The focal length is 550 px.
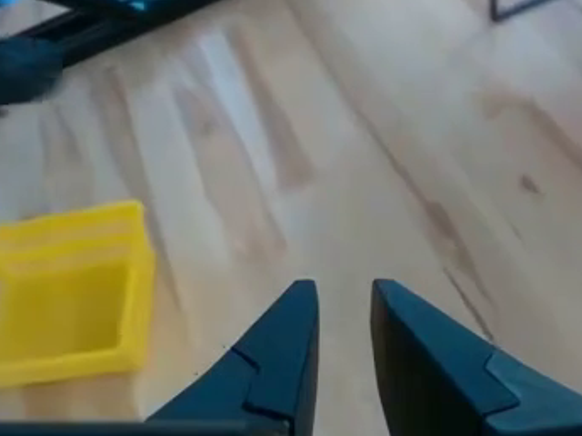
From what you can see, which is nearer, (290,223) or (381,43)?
(290,223)

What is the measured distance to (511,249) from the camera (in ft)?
1.181

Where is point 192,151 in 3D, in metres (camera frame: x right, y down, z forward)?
(-0.087, -0.059, 0.486)

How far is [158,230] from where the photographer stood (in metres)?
0.444

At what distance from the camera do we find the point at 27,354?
406 mm

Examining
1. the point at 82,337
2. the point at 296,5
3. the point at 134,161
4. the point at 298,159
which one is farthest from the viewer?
the point at 296,5

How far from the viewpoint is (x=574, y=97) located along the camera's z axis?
1.369 feet

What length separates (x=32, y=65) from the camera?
29.9cm

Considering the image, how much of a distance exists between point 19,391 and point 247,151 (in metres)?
0.251

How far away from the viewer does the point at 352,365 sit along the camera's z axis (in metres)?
0.343

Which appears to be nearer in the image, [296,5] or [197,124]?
[197,124]

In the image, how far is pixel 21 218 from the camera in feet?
1.611

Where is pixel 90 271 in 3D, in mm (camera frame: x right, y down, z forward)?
(-157, 42, 433)

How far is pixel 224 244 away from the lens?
42.0 cm

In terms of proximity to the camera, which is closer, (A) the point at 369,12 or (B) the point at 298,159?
(B) the point at 298,159

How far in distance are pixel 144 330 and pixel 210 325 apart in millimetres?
45

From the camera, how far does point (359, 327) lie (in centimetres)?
35.6

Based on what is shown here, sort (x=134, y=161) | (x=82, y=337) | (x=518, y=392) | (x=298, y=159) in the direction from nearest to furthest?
(x=518, y=392), (x=82, y=337), (x=298, y=159), (x=134, y=161)

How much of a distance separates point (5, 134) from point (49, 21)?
0.514ft

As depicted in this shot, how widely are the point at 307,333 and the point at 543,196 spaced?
0.344 metres

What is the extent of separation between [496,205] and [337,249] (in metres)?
0.116

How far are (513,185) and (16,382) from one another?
1.234 feet

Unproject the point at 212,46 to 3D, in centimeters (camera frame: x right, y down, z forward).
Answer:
(-8.0, -17.6, 56.3)
